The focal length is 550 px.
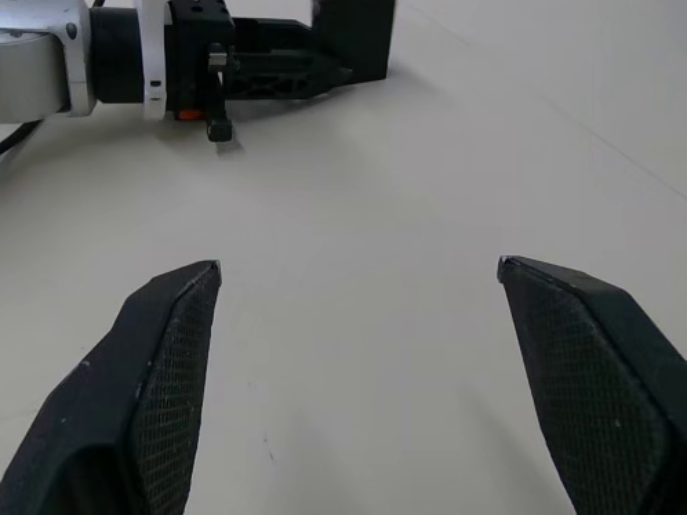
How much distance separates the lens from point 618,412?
0.224ft

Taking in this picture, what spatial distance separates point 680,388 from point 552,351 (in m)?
0.022

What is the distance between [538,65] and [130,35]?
24.6 centimetres

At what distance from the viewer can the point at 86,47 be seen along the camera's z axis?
0.240 metres

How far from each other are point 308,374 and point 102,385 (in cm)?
14.2

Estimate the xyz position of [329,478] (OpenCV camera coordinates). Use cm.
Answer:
(-0.5, 6.9, 17.5)

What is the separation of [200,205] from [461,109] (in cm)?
15.8

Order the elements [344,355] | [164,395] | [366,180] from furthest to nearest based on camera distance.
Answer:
[366,180] > [344,355] > [164,395]

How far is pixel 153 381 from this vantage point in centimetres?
6.4

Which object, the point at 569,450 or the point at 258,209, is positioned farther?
the point at 258,209

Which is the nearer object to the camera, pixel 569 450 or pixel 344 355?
pixel 569 450

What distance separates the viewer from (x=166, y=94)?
0.259 m

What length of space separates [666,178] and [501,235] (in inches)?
3.94

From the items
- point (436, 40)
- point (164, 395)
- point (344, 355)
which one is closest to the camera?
point (164, 395)

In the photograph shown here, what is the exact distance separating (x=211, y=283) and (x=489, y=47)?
0.321 meters

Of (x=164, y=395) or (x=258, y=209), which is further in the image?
(x=258, y=209)

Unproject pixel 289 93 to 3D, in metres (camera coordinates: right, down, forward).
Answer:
(-0.030, -0.091, 0.294)

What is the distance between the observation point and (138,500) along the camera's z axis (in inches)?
2.43

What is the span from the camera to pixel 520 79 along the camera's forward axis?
1.098ft

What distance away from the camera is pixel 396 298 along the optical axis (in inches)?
8.76

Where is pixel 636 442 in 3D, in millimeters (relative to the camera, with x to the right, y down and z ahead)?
(33, 21, 65)

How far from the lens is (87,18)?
0.241 metres

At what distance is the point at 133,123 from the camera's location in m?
0.295
